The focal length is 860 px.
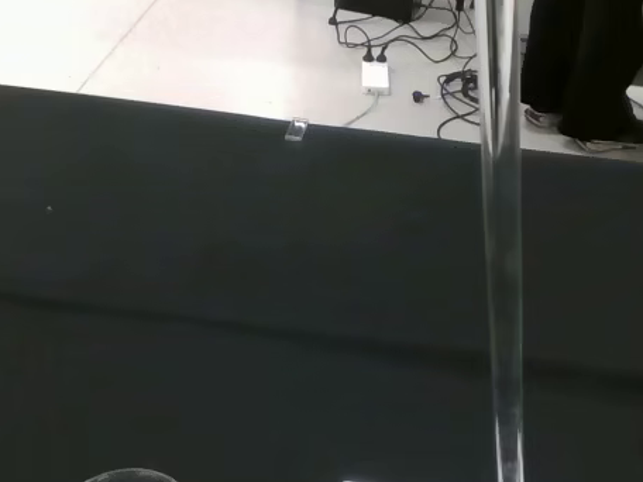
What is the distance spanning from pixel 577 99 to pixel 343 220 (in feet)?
5.823

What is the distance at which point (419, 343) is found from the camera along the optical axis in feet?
2.167

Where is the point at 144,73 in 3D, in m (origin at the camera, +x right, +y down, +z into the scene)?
(-0.540, -0.513, 2.670)

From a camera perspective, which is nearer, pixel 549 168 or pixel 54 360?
pixel 54 360

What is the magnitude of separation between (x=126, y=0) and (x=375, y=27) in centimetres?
89.1

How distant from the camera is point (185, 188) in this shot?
0.821 metres

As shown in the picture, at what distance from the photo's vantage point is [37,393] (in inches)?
23.72

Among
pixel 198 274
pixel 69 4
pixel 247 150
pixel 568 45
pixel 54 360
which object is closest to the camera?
pixel 54 360

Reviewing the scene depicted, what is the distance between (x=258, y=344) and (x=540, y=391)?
21.1 cm

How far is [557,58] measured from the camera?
244.3cm

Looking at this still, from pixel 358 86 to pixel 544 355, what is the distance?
6.966ft

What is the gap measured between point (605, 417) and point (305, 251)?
28.3 cm

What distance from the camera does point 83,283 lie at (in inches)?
27.53

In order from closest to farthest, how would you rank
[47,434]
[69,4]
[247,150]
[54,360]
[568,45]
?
[47,434], [54,360], [247,150], [568,45], [69,4]

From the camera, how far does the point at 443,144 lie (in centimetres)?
91.6

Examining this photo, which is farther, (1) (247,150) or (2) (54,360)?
(1) (247,150)

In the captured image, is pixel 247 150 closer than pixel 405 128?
Yes

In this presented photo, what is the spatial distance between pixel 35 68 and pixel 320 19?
3.304 ft

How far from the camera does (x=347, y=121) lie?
2.509 metres

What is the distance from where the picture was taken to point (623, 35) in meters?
2.177

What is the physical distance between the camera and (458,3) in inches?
128.69

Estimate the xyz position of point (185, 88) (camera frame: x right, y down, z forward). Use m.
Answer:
(-0.408, -0.461, 2.612)

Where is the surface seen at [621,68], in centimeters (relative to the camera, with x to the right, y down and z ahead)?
(79.3, -45.9, 225.3)
